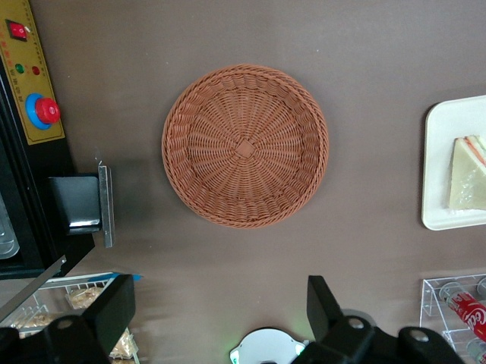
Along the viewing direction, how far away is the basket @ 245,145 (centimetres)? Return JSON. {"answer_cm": 55.4}
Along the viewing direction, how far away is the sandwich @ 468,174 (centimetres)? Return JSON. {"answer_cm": 56.1}
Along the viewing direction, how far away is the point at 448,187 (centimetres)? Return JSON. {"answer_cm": 59.4}
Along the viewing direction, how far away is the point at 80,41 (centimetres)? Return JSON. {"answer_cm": 51.4}
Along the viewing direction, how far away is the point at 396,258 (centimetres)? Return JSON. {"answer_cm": 65.1}
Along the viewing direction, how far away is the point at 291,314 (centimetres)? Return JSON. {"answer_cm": 70.3}
